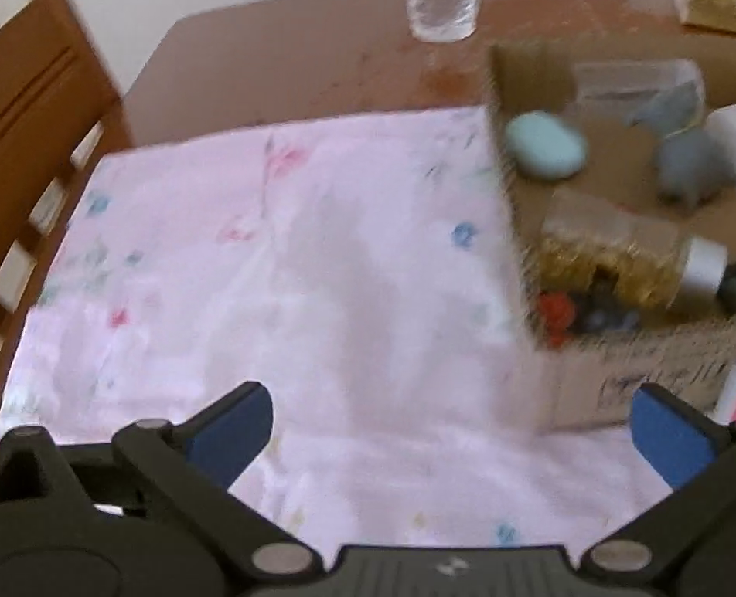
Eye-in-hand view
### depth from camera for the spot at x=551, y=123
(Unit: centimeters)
33.7 cm

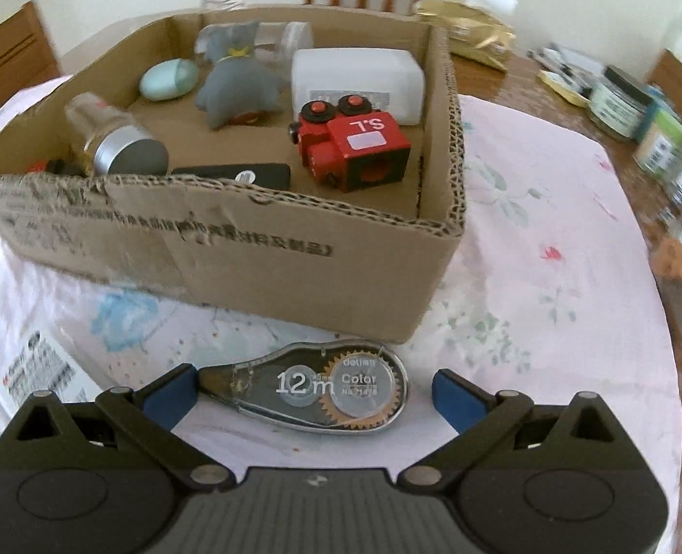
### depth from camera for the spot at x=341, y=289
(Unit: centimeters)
12.3 cm

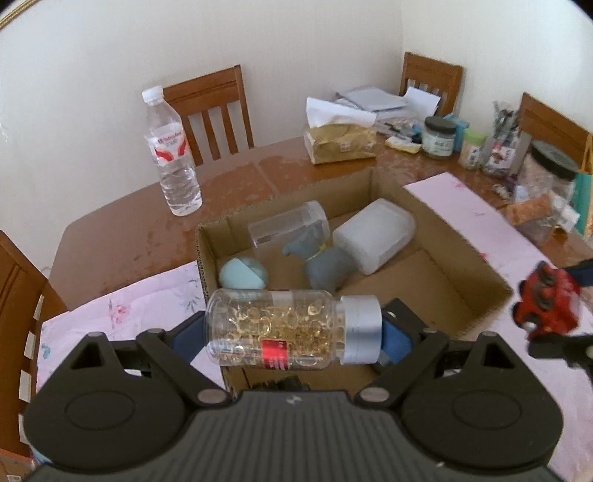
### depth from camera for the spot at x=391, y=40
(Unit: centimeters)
112.6 cm

